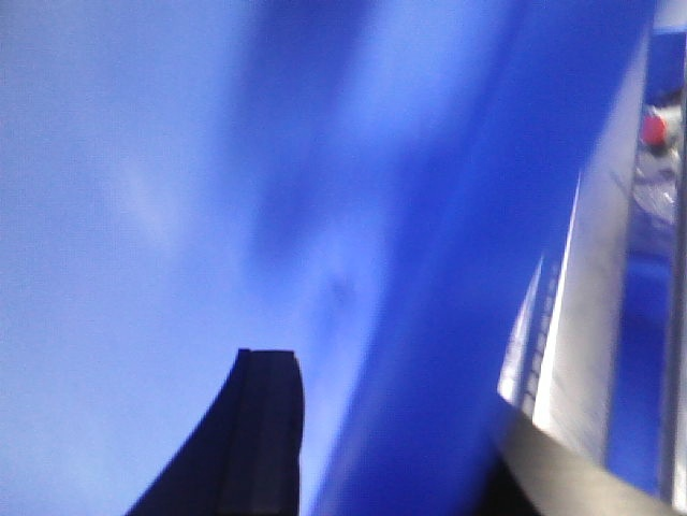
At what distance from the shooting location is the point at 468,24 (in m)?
0.165

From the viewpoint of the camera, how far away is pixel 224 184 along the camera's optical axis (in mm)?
200

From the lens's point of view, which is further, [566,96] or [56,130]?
[56,130]

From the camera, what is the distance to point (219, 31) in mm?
196

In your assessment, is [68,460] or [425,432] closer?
[425,432]

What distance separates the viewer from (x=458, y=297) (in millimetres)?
112

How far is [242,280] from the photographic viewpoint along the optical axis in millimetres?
201

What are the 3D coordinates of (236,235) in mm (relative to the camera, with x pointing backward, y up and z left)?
(-200, 2, 40)

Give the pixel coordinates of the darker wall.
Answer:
(450, 270)

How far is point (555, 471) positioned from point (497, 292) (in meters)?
0.032

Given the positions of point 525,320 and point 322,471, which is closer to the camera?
point 322,471

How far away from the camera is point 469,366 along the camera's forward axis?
0.294 feet

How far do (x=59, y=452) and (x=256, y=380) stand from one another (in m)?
0.166

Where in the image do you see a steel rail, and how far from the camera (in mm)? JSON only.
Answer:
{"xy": [601, 354], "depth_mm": 270}

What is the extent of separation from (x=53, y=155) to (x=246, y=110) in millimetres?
83

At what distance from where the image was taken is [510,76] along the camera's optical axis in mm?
154

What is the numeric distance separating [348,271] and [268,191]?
0.042m

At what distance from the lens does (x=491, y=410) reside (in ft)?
0.272

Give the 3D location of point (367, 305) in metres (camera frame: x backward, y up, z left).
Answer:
(-0.185, -0.023, -0.009)
